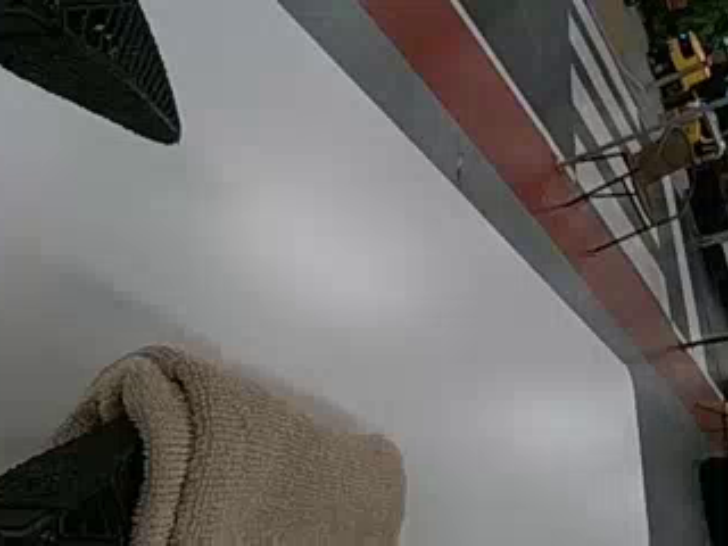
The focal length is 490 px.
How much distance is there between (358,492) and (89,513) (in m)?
0.166

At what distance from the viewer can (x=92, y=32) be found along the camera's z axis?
129 millimetres

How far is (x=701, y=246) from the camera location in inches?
256.50

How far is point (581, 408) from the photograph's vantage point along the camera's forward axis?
58.3cm

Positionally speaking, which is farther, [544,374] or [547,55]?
[547,55]

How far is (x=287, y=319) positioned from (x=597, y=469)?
18.62 inches

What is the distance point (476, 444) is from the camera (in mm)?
404

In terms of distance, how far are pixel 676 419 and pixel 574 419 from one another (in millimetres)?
4088

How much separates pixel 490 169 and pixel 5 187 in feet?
8.534

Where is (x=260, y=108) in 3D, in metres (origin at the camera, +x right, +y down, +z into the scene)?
(-0.067, -0.108, 0.322)

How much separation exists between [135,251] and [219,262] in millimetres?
45

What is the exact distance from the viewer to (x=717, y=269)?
6.463m

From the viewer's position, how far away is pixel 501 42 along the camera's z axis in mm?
3073

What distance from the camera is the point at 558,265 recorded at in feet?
9.714

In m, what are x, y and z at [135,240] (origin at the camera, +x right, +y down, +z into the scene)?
(-0.110, -0.016, 0.240)

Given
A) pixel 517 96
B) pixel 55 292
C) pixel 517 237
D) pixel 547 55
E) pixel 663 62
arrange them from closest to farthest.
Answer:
pixel 55 292
pixel 517 237
pixel 517 96
pixel 547 55
pixel 663 62

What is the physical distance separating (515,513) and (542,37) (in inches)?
161.23

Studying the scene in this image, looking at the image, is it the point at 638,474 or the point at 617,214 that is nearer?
the point at 638,474

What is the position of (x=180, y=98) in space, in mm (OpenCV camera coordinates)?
(-103, -98, 278)

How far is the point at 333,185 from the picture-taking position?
0.356m

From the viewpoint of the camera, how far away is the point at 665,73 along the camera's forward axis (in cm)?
665.6

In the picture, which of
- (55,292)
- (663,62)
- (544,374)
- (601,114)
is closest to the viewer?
(55,292)

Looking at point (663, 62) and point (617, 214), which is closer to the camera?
point (617, 214)
